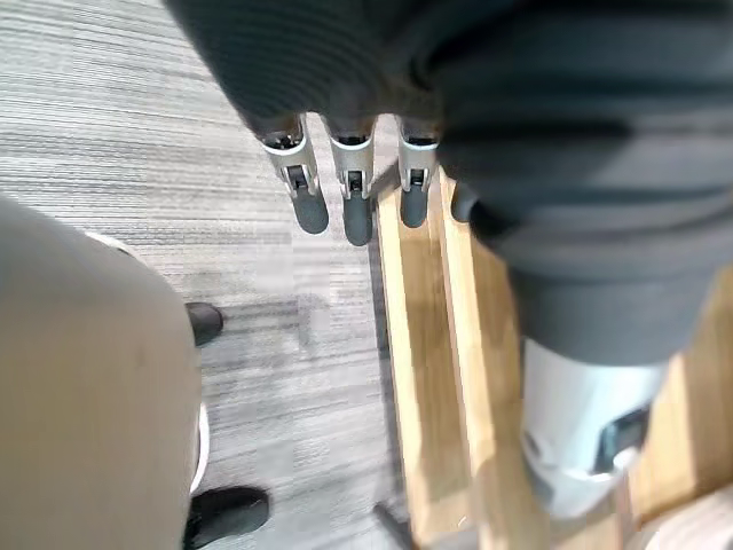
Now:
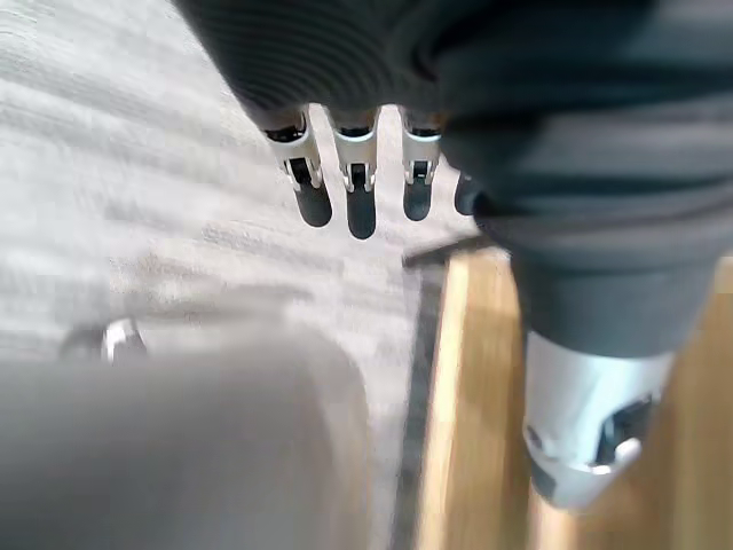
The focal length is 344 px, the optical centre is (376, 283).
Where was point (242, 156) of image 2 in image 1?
[165, 148]
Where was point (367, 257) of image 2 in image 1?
hidden
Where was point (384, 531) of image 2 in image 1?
[380, 436]
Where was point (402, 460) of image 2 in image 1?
[384, 378]
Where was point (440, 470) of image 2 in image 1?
[407, 375]
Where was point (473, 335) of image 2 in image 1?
[413, 258]
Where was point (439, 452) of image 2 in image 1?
[403, 361]
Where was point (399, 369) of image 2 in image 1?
[363, 304]
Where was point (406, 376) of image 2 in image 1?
[371, 309]
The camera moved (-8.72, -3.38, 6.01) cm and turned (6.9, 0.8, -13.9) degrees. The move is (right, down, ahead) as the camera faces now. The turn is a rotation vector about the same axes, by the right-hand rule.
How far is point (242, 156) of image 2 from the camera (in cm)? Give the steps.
In image 1: (165, 148)
Lens distortion: small
Without the rotation = (165, 148) rotated by (-6.9, -0.8, 13.9) degrees = (201, 148)
Parallax in x = 201 - 242 = -41 px
Pixels from centre = 201 - 376 = -175 px
Depth = (focal length × move right - pixels from centre × move ahead) / parallax = (344 × (-8.72) - (-175) × 6.01) / (-41) = (-2999.68 - (-1051.75)) / (-41) = -1947.93 / (-41) = 47.5 cm
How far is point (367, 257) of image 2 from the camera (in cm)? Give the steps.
In image 1: hidden, so can't triangulate
Estimated depth ≈ 55.6 cm
